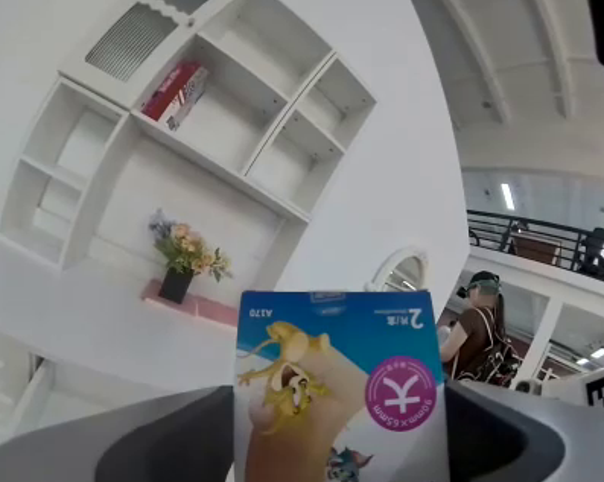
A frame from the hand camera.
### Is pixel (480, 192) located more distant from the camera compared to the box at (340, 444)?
Yes.

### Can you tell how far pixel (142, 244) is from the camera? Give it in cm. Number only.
85.1

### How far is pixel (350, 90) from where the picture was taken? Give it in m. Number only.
0.946

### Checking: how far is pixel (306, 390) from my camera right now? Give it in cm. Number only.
7.9

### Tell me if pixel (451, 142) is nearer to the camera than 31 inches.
No.

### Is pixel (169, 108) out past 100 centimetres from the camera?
No.

